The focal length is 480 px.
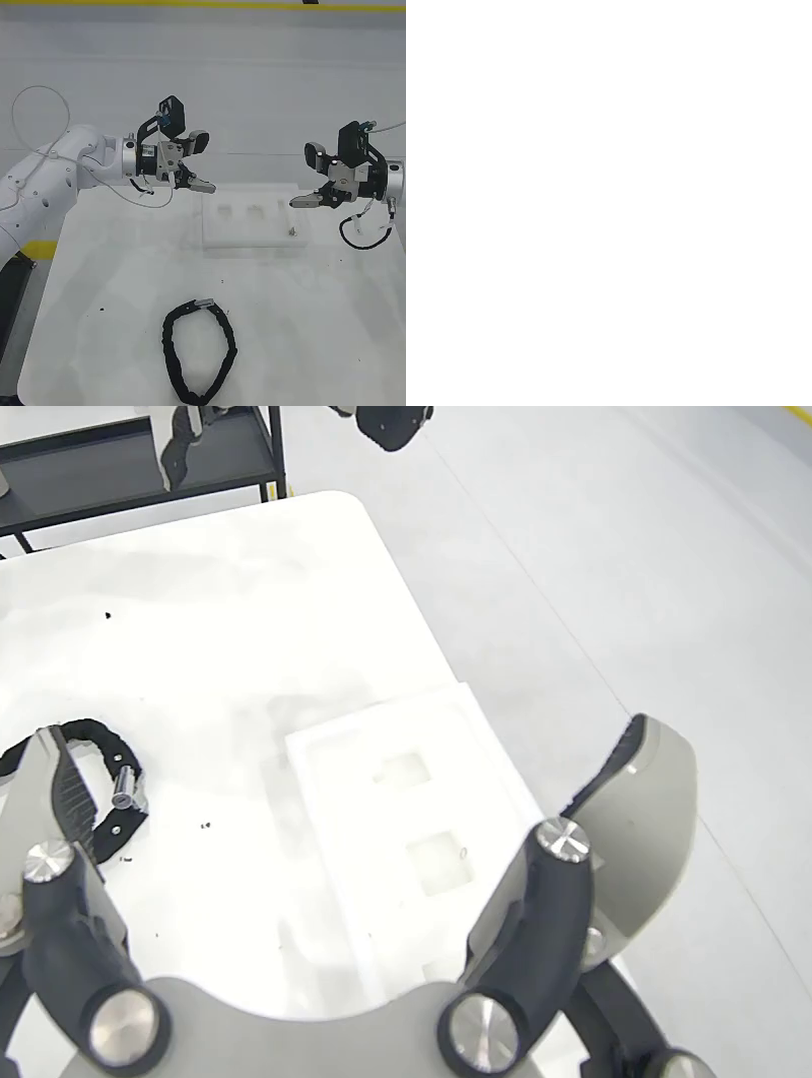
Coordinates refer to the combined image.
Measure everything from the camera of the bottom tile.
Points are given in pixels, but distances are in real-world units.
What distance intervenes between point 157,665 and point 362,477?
1460mm

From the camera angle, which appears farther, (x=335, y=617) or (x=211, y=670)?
(x=335, y=617)

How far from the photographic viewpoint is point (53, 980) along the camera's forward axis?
0.063 metres

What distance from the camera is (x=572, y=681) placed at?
4.392 ft

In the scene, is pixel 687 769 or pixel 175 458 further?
pixel 175 458

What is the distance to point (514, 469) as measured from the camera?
69.79 inches

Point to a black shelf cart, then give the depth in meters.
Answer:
(28, 463), 0.909 meters

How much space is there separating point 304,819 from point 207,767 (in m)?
0.117

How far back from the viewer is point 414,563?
4.887 ft

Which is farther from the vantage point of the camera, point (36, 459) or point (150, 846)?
point (36, 459)

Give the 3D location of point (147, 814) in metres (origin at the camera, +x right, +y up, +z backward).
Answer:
(-0.259, -0.075, -0.448)

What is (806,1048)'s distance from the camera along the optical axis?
101.2cm

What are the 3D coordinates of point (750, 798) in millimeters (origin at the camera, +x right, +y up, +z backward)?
(815, -134, -1248)

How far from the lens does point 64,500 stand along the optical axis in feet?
2.820

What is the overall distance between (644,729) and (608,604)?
1.551 metres

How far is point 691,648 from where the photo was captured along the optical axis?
144.4cm

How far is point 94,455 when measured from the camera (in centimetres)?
94.3

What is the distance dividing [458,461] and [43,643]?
1.700 metres
